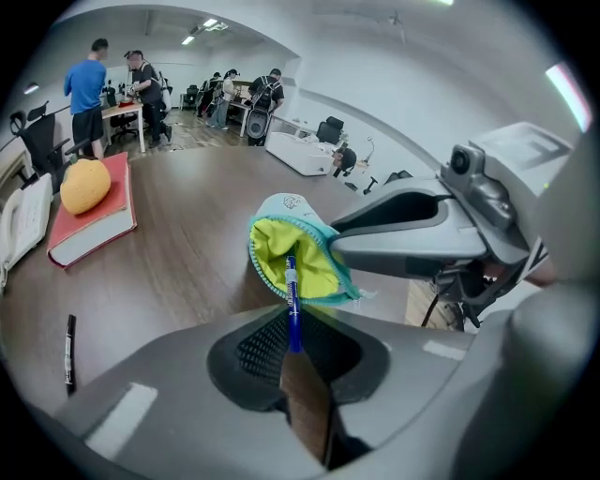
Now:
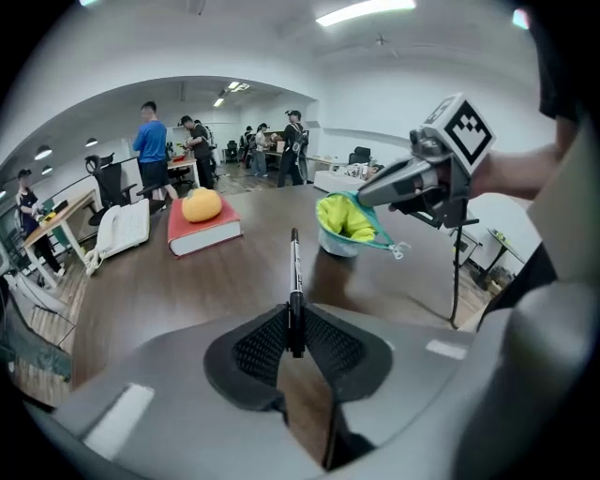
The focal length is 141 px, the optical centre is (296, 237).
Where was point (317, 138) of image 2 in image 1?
[290, 97]
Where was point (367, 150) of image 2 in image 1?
[340, 123]
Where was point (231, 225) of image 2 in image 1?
[120, 215]
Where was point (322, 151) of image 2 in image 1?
[293, 112]
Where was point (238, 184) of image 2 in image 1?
[190, 135]
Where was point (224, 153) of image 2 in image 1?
[182, 98]
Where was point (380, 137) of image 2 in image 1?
[357, 113]
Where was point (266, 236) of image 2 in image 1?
[167, 231]
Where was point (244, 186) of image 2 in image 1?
[196, 138]
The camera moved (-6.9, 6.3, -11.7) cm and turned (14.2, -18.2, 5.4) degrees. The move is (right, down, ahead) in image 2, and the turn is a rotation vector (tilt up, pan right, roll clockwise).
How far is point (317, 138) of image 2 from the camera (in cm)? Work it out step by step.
In image 1: (290, 97)
Lens distortion: too large to triangulate
Depth by eye ≈ 319.4 cm
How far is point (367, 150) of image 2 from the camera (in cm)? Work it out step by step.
In image 1: (340, 123)
Lens distortion: too large to triangulate
Depth by eye ≈ 237.7 cm
